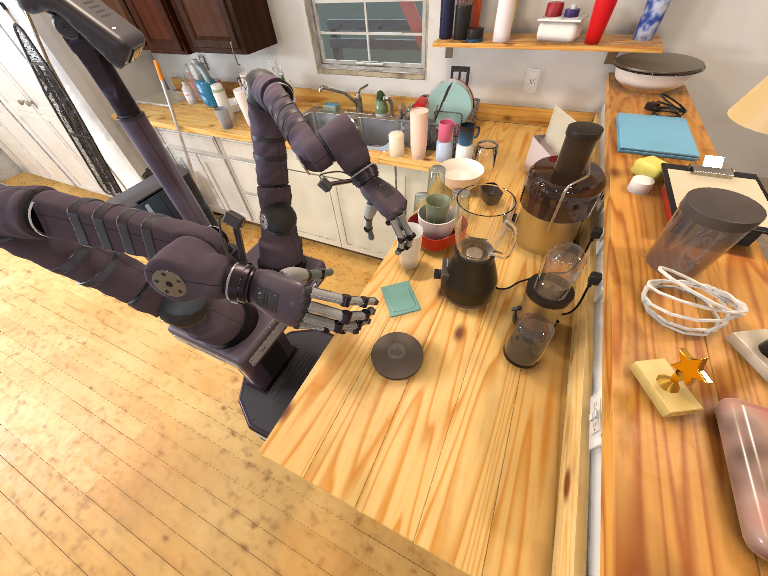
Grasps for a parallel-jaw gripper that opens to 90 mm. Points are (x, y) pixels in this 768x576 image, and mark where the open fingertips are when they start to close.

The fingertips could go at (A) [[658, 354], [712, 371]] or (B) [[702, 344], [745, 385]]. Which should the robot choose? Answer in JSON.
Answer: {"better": "A", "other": "misses"}

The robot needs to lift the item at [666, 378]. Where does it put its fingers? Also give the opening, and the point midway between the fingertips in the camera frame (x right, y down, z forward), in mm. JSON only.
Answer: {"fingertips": [[677, 348], [700, 392]], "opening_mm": 70, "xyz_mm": [440, 117, 444]}

